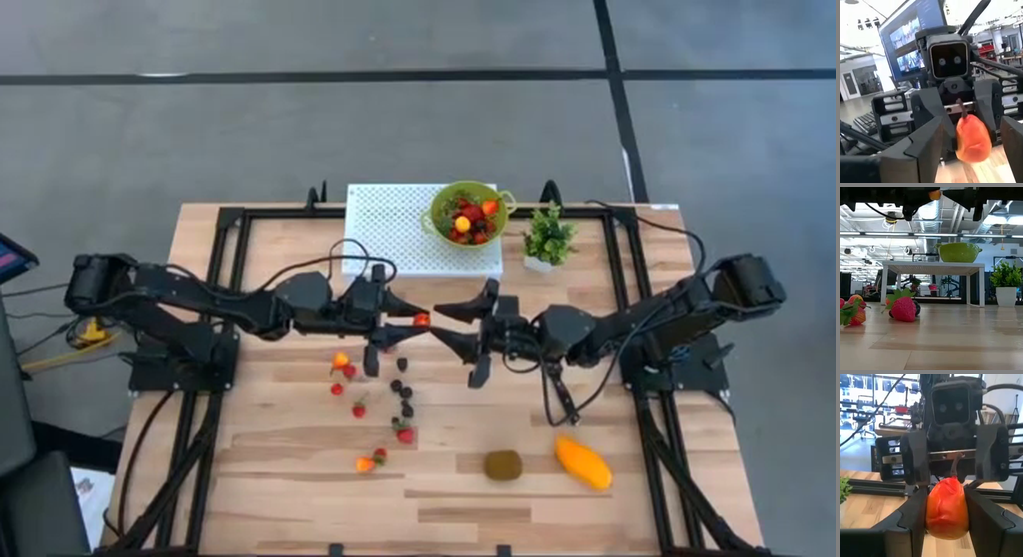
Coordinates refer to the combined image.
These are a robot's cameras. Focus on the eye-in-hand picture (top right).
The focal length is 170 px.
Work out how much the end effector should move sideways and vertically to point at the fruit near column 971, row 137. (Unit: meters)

0.00 metres left; 0.01 metres down

